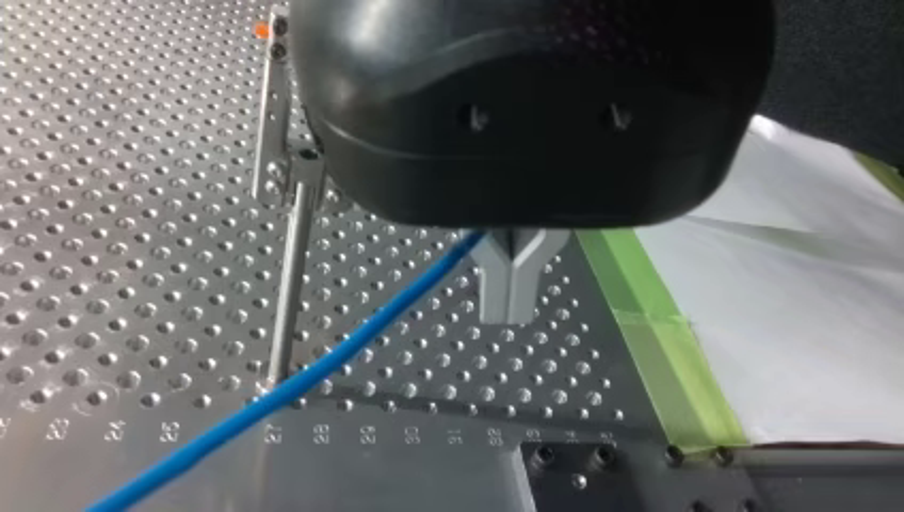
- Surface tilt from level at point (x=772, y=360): 2°
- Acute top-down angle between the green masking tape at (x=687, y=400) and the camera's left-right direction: 81°
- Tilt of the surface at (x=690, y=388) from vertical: 90°
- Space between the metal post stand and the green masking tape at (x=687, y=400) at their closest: 19.3 centimetres
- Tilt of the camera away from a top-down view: 52°
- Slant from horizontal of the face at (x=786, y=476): 4°
